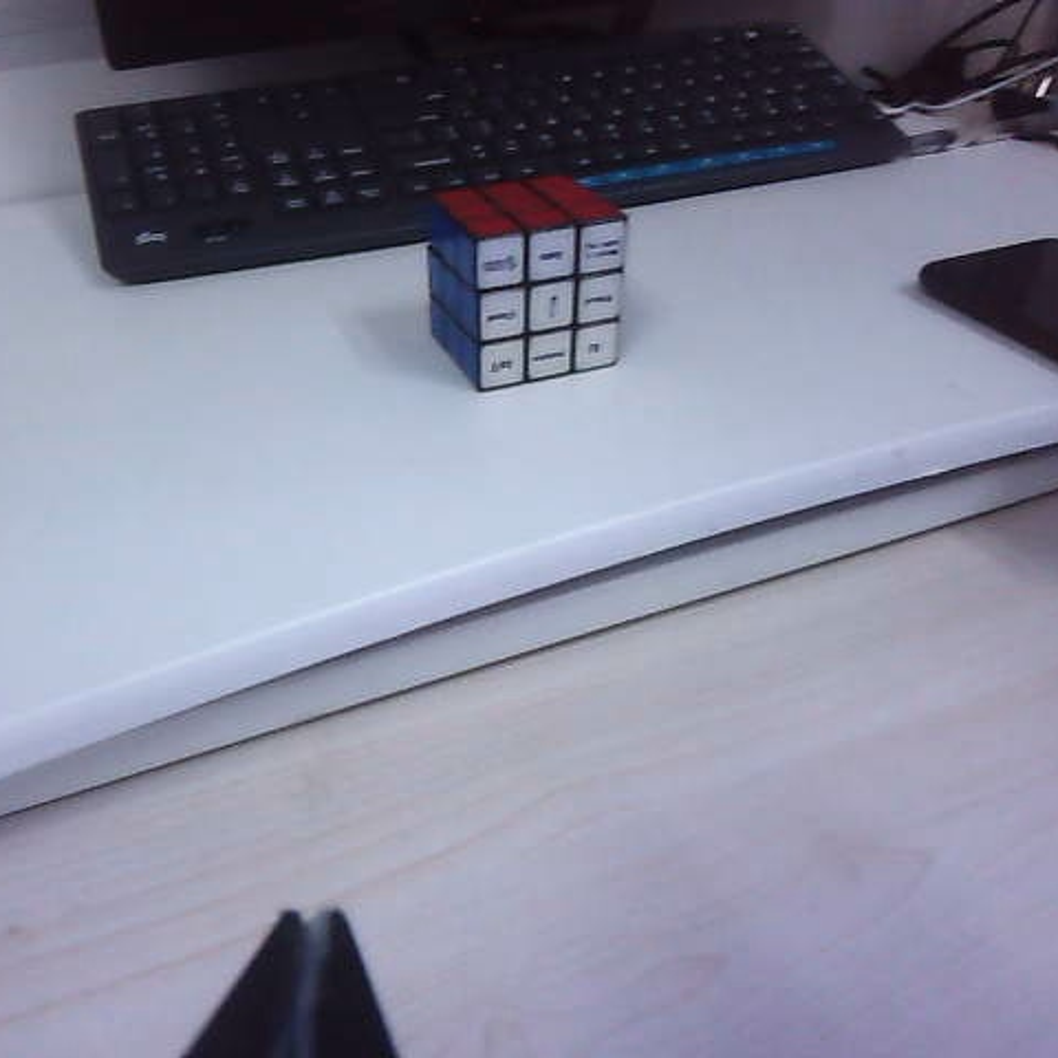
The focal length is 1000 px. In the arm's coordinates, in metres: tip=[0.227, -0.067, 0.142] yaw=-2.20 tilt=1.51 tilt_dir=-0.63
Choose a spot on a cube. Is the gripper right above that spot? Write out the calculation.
Cube: at (530, 285)
Going straight down, the gripper lands: below the picture
Offset right in the picture ≈ 0.045 m
Offset up in the picture ≈ 0.289 m
Picture right, in the arm's axes = (cos(yaw), sin(yaw)) = (cos(-2.20), sin(-2.20)) = (-0.589, -0.808)
Picture up, in the arm's axes = (-sin(yaw), cos(yaw)) = (0.808, -0.589)
Move = offset right × picture right + offset up × picture up = 0.045 × (-0.589, -0.808) + 0.289 × (0.808, -0.589) = (0.207, -0.207) m
New position = tip + move = (0.227, -0.067) + (0.207, -0.207) = (0.434, -0.274) m
Distance to move = √(0.207² + (-0.207)²) = 0.293 m
Lined up (within 0.02 m)? 0.293 ≥ 0.02, so no
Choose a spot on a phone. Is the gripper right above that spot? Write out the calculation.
Phone: at (1026, 298)
Going straight down, the gripper lands: below the picture
Offset right in the picture ≈ 0.237 m
Offset up in the picture ≈ 0.317 m
Picture right, in the arm's axes = (cos(yaw), sin(yaw)) = (cos(-2.20), sin(-2.20)) = (-0.589, -0.808)
Picture up, in the arm's axes = (-sin(yaw), cos(yaw)) = (0.808, -0.589)
Move = offset right × picture right + offset up × picture up = 0.237 × (-0.589, -0.808) + 0.317 × (0.808, -0.589) = (0.117, -0.378) m
New position = tip + move = (0.227, -0.067) + (0.117, -0.378) = (0.344, -0.445) m
Distance to move = √(0.117² + (-0.378)²) = 0.396 m
Lined up (within 0.02 m)? 0.396 ≥ 0.02, so no
